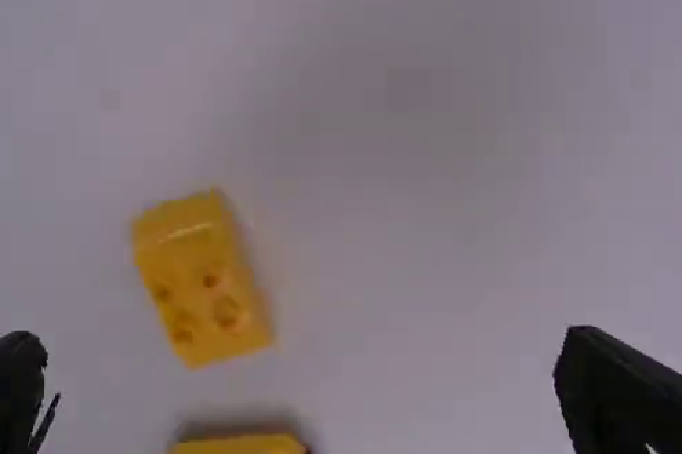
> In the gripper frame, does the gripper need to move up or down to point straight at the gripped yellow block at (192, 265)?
down
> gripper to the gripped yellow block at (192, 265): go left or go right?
left
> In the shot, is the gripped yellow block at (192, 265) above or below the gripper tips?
above
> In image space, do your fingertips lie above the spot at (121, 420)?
yes
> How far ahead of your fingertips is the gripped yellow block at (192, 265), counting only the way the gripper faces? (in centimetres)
7.0 centimetres
